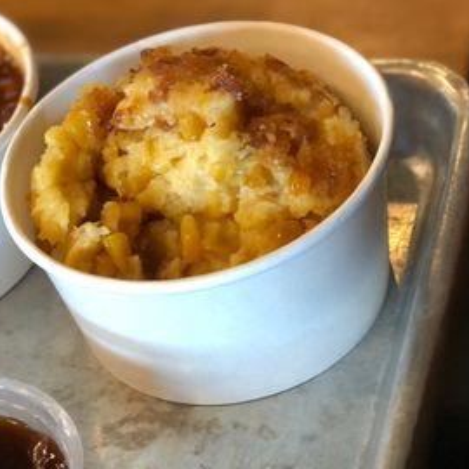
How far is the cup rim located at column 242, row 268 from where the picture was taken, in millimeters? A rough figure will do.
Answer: 415
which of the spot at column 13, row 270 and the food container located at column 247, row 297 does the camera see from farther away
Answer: spot at column 13, row 270
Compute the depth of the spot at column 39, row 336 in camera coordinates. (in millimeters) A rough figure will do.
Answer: 483
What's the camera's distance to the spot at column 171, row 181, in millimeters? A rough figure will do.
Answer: 447
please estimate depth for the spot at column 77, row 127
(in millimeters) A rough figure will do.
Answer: 461
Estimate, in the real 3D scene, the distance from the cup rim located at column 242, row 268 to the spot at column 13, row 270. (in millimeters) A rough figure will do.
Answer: 99
